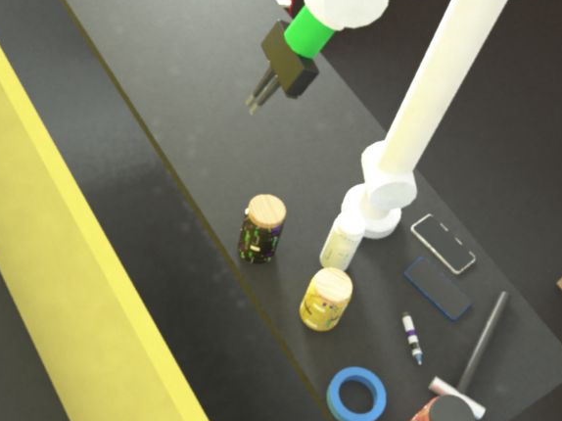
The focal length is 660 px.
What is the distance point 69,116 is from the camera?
2549 millimetres

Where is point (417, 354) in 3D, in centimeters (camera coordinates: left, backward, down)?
(-27.2, -129.7, 28.8)

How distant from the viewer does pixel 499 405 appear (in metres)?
1.278

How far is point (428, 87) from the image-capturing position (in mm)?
1150

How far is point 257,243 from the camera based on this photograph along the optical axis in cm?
130.6

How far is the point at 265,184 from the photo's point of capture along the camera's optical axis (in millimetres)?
1501

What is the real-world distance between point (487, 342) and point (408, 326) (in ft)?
0.547

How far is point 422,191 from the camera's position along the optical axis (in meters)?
1.577

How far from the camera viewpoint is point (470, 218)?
262.1 centimetres

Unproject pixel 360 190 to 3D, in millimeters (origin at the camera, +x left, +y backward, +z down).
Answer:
(-181, -1496, -46)

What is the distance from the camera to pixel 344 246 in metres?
1.306

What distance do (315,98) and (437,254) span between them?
20.40 inches

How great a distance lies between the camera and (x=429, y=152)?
9.186 ft

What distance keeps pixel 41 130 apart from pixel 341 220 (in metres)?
0.646

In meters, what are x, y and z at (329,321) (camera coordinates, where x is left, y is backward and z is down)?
(-0.094, -1.271, 0.215)
